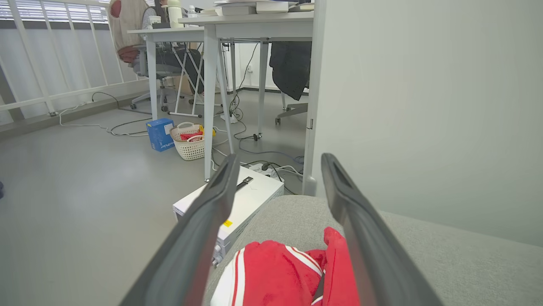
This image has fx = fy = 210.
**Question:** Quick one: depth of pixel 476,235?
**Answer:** 35.4 cm.

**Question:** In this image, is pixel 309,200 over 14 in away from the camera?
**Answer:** Yes.

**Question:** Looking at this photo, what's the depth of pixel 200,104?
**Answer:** 255.0 cm.

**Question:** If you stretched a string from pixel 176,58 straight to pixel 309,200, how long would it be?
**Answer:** 218.8 cm.

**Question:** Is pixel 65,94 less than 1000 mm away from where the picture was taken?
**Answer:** No.

